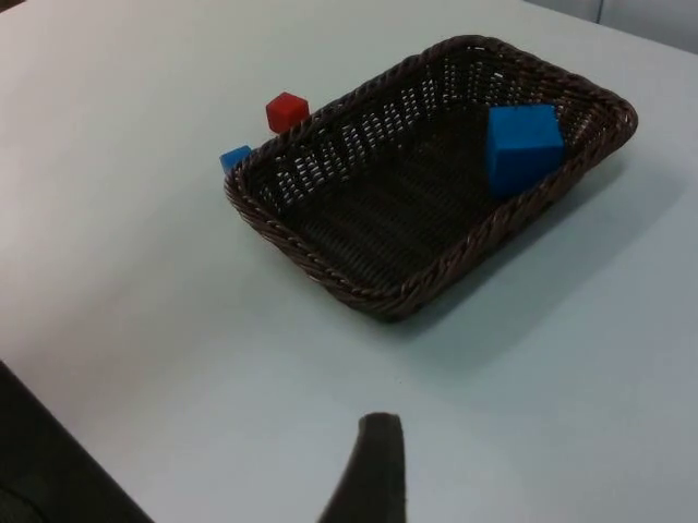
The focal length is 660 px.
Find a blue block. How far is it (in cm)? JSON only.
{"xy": [525, 138], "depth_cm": 51.0}
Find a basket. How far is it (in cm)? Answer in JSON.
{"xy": [372, 195], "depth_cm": 56.3}
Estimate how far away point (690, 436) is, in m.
0.412
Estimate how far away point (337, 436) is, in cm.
42.9
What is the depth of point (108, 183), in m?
0.614
